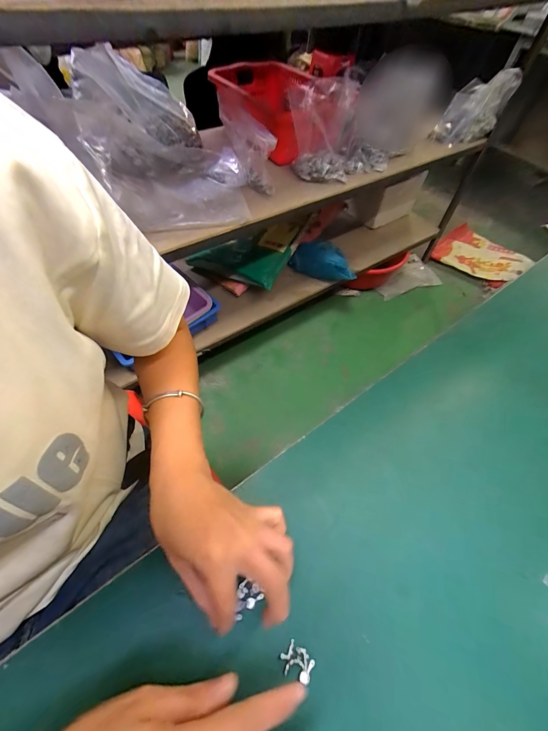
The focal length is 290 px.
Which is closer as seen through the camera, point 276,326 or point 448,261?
point 276,326

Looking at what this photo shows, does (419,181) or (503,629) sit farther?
(419,181)

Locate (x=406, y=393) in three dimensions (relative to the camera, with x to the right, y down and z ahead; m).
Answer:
(0.159, 0.033, 0.346)

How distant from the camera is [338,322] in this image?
140.5 cm

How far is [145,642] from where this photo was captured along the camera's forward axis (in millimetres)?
225

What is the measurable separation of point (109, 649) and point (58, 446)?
167mm

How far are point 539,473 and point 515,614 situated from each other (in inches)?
5.66

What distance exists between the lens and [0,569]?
0.233 m

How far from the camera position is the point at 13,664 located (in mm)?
211

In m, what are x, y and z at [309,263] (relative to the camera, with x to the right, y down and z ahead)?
(0.142, -0.414, 1.175)

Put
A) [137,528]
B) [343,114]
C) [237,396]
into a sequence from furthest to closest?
[237,396] > [343,114] > [137,528]

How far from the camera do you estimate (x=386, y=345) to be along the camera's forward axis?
1.297 metres

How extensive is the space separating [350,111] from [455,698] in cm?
109.5

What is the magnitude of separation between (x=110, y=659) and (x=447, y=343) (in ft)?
1.553

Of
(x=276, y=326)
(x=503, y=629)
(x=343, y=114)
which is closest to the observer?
(x=503, y=629)

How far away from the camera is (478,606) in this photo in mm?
245

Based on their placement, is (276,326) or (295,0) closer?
(295,0)

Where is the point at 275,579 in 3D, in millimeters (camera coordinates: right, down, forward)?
(1, 151, 204)

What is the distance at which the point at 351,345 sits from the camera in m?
1.337

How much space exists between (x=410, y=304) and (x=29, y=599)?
1556mm

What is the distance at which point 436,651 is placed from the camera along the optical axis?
9.00 inches

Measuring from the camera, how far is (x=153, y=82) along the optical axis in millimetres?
801

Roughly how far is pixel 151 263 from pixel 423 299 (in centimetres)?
147.1
